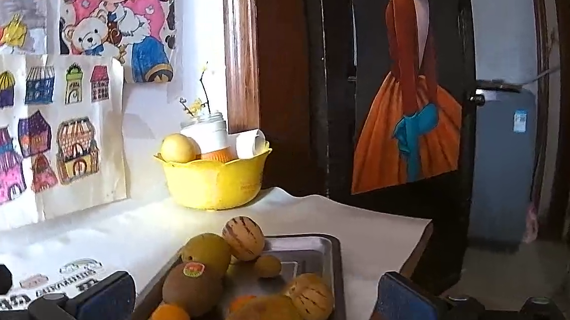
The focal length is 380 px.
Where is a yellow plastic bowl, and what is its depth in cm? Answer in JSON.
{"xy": [197, 184], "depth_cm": 62.3}
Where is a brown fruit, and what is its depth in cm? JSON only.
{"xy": [191, 286], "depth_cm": 33.3}
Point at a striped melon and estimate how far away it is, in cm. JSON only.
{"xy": [312, 297], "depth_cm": 29.8}
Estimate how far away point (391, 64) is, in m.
1.019
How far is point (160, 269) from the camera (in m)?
0.456
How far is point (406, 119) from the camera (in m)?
1.096
